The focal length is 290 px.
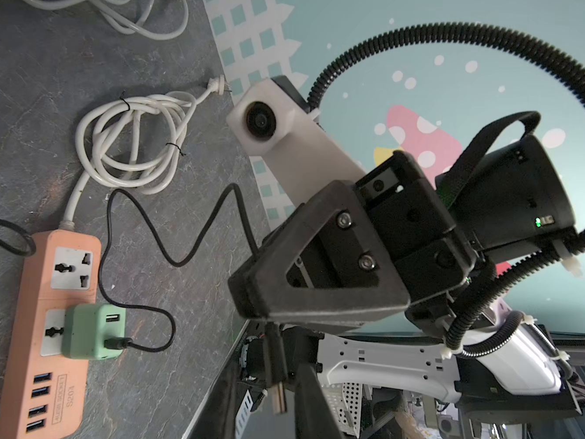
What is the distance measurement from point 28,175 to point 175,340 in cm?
25.0

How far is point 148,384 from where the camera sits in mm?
333

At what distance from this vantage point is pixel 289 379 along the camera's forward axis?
1.470 feet

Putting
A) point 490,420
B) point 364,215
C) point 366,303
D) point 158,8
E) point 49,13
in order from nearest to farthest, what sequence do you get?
1. point 366,303
2. point 364,215
3. point 49,13
4. point 490,420
5. point 158,8

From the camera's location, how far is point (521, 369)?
33.0cm

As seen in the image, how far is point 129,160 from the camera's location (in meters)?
0.341

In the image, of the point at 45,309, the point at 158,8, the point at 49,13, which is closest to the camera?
the point at 45,309

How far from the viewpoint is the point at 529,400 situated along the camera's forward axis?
14.07 inches

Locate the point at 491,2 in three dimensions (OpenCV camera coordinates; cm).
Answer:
(31.6, -32.6, 51.1)

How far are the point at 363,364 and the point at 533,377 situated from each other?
0.643ft

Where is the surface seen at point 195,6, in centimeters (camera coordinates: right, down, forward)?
(-18.5, -37.7, 54.4)

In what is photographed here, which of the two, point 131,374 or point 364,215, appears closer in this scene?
point 364,215

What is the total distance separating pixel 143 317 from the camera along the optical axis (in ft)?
1.113

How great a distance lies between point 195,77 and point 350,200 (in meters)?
0.465

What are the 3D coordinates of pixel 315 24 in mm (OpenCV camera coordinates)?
(42, -358, 589)

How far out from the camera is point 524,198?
189 millimetres

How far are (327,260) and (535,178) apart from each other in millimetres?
135

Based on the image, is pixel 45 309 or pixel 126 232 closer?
pixel 45 309

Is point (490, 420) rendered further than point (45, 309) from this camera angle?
Yes

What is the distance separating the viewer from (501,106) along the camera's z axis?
0.557m

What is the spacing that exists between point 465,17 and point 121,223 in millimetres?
616

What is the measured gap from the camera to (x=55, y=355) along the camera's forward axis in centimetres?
22.1

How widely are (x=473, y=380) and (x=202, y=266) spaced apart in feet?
1.314
